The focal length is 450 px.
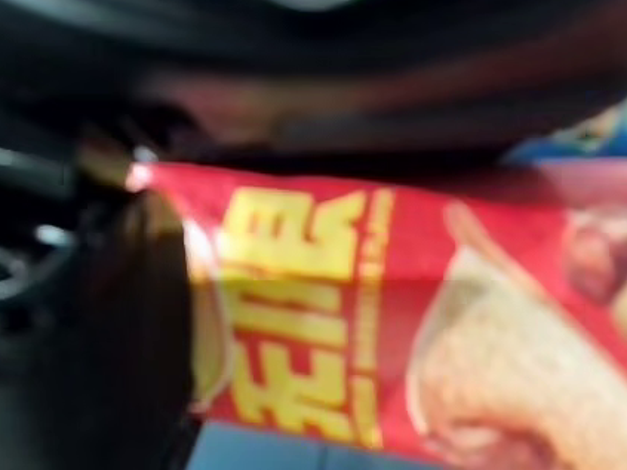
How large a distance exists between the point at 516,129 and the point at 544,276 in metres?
0.026

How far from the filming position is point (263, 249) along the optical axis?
0.270ft

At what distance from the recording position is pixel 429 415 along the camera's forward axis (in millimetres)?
81

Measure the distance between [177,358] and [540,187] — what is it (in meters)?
0.072

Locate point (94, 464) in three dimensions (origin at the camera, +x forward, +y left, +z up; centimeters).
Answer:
(7.2, 3.5, -3.7)

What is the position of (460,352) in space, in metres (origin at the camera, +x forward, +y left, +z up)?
(0.078, -0.027, -0.021)

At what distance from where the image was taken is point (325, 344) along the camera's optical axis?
0.270 ft

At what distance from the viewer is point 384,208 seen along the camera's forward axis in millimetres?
79

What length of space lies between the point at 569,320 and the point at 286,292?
1.97 inches

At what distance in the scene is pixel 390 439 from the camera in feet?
0.275

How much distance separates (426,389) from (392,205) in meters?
0.035

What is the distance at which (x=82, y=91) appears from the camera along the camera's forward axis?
2.31 inches

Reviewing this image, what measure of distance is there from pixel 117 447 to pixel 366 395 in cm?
4.3

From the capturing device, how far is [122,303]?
0.228ft

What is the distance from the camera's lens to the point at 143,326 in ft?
0.242

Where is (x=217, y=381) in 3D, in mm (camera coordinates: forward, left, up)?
(88, 19, -29)

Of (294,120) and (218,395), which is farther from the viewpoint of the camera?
(218,395)

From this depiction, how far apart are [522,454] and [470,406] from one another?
0.044 feet

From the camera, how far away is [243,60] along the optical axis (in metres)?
0.056
